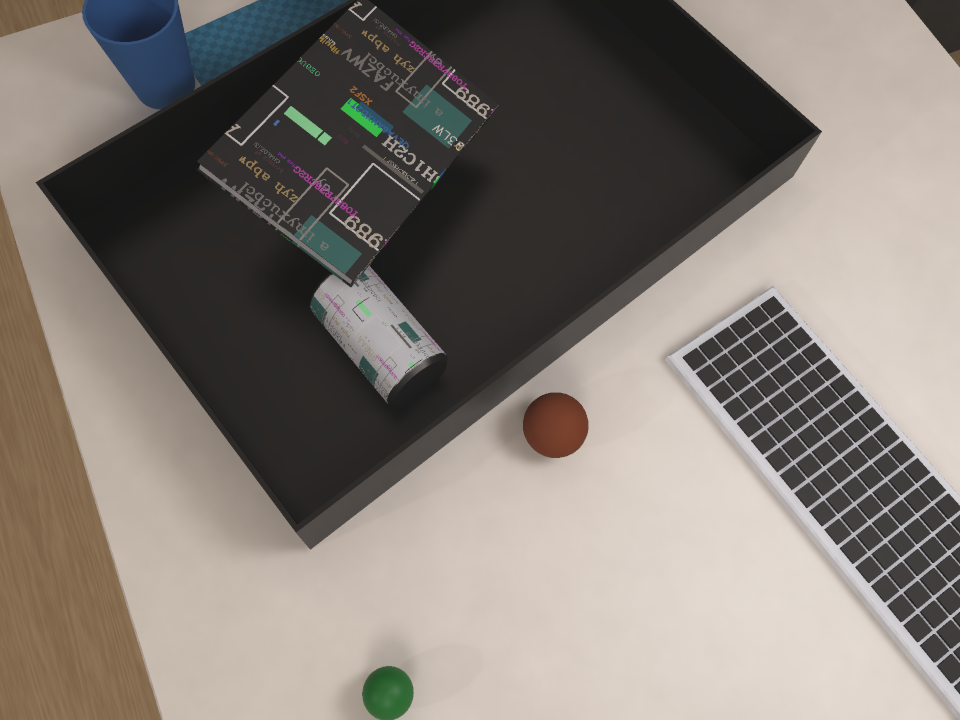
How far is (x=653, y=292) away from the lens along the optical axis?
84.0 centimetres

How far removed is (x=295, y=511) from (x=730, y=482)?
0.380 meters

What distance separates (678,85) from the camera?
930 millimetres

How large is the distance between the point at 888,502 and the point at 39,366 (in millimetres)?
1371

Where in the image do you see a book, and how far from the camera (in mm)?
[349,140], 775 mm

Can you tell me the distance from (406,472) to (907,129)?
63.8cm

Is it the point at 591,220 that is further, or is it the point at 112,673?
the point at 112,673

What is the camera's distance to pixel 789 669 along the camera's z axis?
2.343 ft

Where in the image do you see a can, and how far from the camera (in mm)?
[379,336], 739 mm

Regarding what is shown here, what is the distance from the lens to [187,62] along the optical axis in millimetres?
870

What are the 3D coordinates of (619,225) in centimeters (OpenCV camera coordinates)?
(13.8, -13.3, 86.3)

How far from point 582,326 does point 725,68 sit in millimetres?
316

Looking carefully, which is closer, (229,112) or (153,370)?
(153,370)

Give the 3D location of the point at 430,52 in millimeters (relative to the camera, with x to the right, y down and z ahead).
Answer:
(-47, -291, 827)

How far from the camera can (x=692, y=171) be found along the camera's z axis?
0.889 metres

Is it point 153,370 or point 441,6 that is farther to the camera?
point 441,6

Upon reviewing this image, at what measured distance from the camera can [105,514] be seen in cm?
74.3

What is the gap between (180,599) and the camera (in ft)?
2.359

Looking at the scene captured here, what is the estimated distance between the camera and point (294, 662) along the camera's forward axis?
0.704m
